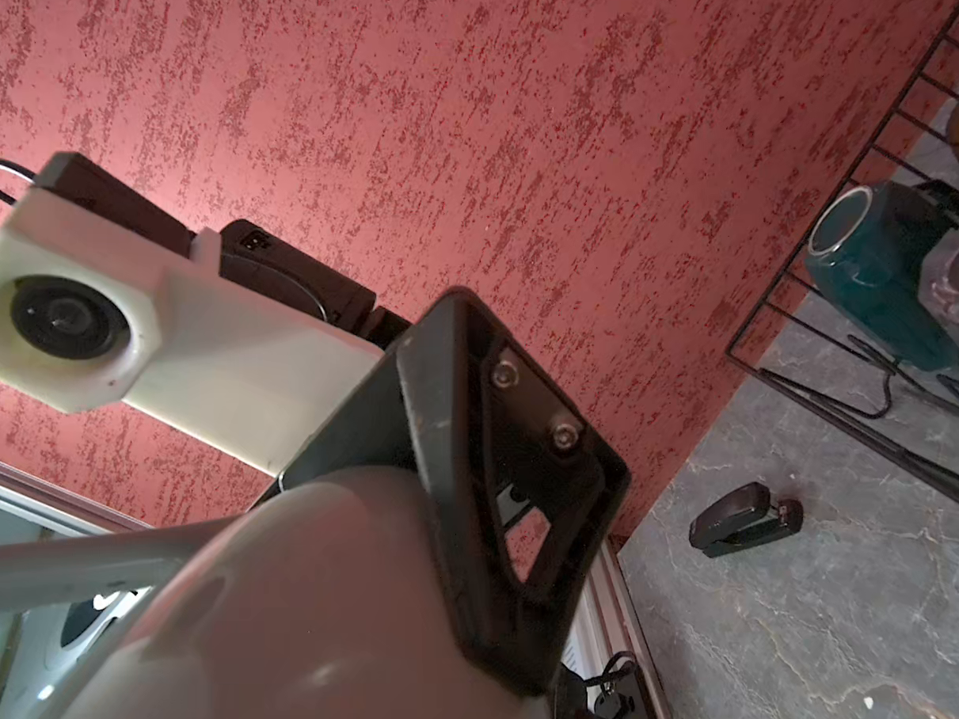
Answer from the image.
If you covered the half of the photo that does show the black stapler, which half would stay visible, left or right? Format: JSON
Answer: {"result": "left"}
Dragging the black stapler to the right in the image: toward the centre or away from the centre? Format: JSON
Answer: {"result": "away from the centre"}
